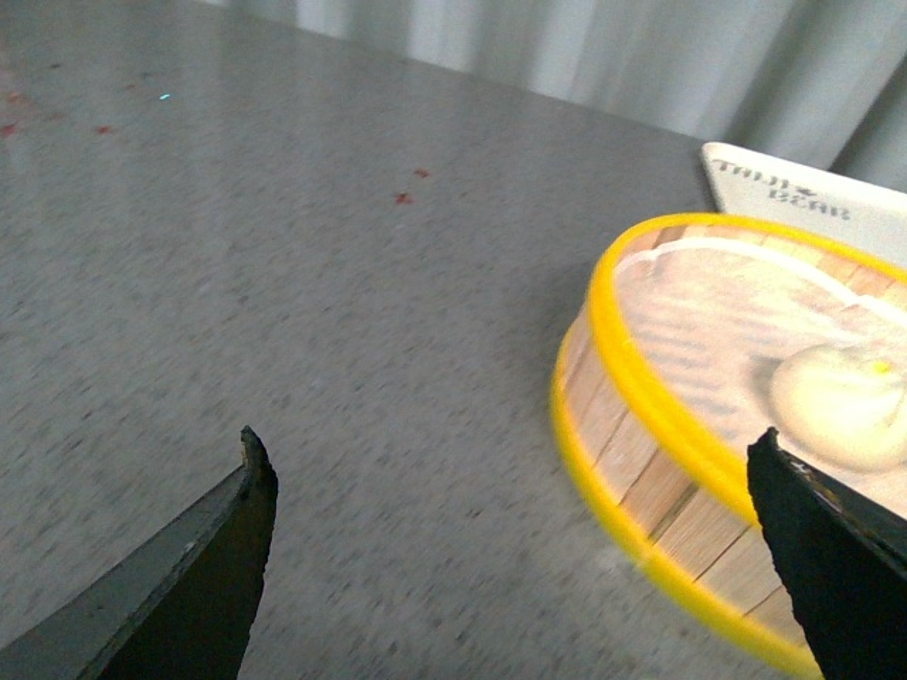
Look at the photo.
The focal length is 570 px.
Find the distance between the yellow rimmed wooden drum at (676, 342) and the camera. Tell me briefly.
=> In camera coordinates, the yellow rimmed wooden drum at (676, 342) has a depth of 10.9 in.
